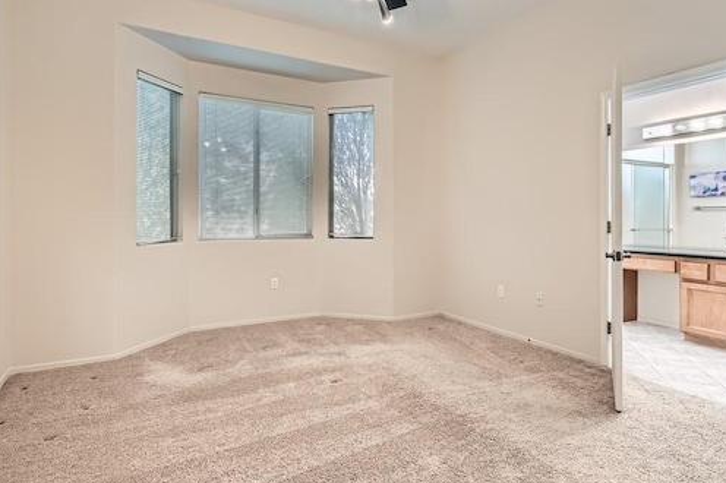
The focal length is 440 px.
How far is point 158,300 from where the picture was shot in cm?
404

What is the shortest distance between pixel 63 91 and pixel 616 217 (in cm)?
389

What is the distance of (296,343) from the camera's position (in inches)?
156

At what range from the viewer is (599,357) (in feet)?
10.6

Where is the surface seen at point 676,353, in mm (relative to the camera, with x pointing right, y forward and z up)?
(2618, 3554, -929)

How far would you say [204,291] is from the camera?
14.7 ft

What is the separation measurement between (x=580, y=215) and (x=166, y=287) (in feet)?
11.8

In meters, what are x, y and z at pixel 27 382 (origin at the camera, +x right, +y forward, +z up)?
(-2.22, 3.17, -0.93)

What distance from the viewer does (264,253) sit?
4710mm

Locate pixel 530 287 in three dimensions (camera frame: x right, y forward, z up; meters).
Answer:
(1.48, 3.81, -0.40)

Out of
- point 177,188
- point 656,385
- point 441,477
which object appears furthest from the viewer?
point 177,188

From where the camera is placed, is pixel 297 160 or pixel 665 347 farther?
pixel 297 160

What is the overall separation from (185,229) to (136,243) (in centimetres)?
62

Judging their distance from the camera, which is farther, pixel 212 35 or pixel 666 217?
pixel 666 217

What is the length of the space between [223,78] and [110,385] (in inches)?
115

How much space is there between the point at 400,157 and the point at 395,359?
2198mm

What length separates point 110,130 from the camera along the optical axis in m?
3.47

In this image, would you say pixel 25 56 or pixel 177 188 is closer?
pixel 25 56

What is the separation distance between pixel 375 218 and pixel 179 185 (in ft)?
6.41

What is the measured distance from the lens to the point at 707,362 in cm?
332

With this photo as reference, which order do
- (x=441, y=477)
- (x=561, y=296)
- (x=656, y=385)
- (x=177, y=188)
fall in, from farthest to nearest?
1. (x=177, y=188)
2. (x=561, y=296)
3. (x=656, y=385)
4. (x=441, y=477)

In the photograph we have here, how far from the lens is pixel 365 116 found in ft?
15.8

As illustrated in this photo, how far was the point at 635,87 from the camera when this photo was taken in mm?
2850
